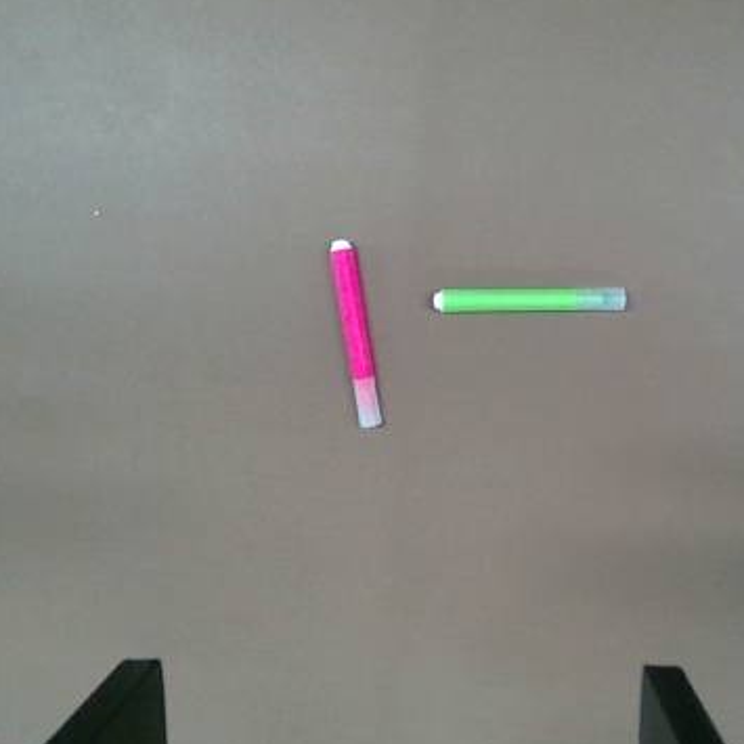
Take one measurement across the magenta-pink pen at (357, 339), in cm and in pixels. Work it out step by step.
Actual size ~ 13.3 cm
Edge pixels: (341, 239), (371, 425)
Apparent size = sqrt((371 - 341)**2 + (425 - 239)**2) = 188 px
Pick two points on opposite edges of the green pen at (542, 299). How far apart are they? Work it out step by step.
Actual size ~ 13.5 cm
Edge pixels: (432, 301), (625, 298)
Apparent size = sqrt((625 - 432)**2 + (301 - 298)**2) = 193 px
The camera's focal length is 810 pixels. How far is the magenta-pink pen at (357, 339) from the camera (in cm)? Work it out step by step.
Depth = focal length * actual size / apparent size = 810 * 13.3 / 188 = 57.3 cm
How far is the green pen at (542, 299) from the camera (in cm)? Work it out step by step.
Depth = focal length * actual size / apparent size = 810 * 13.5 / 193 = 56.7 cm
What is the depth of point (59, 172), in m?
0.565
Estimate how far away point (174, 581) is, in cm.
62.0
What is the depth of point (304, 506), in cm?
60.5
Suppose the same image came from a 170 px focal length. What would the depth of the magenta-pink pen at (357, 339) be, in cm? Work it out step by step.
Depth = focal length * actual size / apparent size = 170 * 13.3 / 188 = 12.0 cm
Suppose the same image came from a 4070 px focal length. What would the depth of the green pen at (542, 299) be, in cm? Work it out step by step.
Depth = focal length * actual size / apparent size = 4070 * 13.5 / 193 = 284.7 cm
